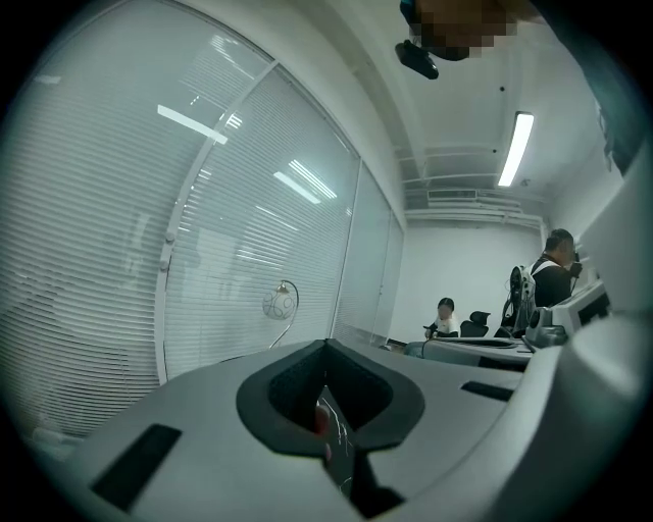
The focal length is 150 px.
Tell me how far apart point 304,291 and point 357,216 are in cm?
84.7

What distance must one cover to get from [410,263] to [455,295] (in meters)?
1.03

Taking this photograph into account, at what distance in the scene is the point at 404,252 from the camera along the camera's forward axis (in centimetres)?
290.9

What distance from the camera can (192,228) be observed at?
0.45 m

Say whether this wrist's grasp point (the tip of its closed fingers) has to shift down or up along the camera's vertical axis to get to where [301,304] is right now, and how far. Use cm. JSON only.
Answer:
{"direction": "down", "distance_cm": 21.3}

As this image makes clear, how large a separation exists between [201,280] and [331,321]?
0.94 metres

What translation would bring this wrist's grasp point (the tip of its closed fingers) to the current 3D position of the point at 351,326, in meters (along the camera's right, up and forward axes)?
(0.234, -0.591, 1.319)

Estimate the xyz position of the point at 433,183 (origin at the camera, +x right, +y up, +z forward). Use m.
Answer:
(2.051, 1.514, 2.441)

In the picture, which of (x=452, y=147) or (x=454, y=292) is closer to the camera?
(x=452, y=147)

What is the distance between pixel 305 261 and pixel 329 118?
45.75 inches

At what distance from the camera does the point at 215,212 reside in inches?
20.27

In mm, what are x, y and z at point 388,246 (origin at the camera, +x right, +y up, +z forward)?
(879, 214, 2110)

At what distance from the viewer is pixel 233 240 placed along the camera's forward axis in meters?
0.58

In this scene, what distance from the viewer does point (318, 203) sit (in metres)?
0.97

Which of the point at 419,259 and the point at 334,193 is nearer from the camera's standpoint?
the point at 334,193

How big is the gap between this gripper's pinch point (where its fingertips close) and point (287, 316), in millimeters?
535

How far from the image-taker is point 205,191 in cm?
47.1

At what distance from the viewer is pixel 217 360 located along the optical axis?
1.737 feet

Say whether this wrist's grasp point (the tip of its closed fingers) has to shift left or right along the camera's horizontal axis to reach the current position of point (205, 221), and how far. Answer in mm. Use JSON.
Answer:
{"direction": "left", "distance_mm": 469}

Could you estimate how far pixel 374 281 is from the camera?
1801 millimetres

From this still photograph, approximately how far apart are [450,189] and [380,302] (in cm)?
228.2

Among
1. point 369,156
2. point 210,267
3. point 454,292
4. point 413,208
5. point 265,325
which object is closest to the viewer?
point 210,267

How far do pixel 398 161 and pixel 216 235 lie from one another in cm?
305.7

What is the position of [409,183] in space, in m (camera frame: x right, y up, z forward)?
(1.652, 1.564, 2.665)

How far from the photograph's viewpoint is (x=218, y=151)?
1.560ft

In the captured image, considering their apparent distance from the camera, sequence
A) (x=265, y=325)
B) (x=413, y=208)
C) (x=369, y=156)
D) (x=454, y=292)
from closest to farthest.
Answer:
1. (x=265, y=325)
2. (x=369, y=156)
3. (x=454, y=292)
4. (x=413, y=208)

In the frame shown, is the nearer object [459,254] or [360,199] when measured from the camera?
[360,199]
